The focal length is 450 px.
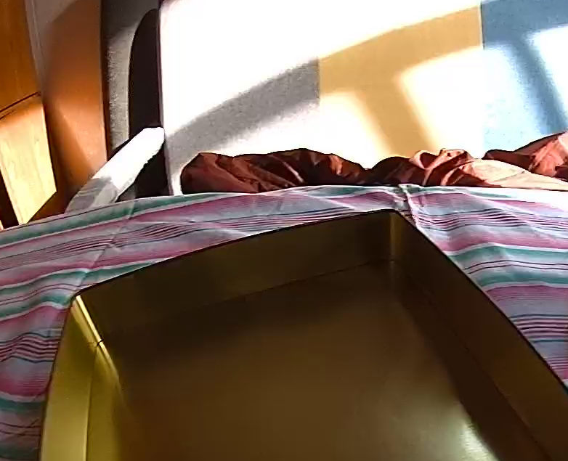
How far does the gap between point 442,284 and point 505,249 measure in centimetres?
13.1

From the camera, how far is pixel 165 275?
35.2 cm

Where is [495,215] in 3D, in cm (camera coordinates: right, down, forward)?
(22.9, -2.4, 45.2)

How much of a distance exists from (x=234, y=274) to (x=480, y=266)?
219mm

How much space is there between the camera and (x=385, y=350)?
0.298m

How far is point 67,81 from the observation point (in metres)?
1.280

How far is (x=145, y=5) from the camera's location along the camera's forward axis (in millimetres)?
1080

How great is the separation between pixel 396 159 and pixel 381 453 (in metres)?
0.433

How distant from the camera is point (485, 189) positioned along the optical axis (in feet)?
1.710

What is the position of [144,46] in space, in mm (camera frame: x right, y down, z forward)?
(-371, -494, 1063)

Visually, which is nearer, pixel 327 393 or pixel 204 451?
pixel 204 451

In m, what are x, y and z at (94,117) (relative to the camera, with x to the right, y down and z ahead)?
(-0.616, -0.391, 1.329)

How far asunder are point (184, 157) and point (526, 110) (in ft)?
2.760

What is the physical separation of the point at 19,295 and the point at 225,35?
77.3cm

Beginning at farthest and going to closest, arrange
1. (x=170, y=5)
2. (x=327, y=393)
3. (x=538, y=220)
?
1. (x=170, y=5)
2. (x=538, y=220)
3. (x=327, y=393)

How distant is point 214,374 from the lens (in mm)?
302

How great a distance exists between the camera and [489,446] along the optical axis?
21.5 cm

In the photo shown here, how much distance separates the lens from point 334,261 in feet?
1.243

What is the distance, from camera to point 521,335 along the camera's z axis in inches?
8.72

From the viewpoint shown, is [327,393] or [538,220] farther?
[538,220]

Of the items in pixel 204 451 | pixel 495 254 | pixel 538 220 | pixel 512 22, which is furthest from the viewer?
pixel 512 22

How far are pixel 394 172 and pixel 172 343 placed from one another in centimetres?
36.6

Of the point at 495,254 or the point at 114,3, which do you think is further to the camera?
the point at 114,3
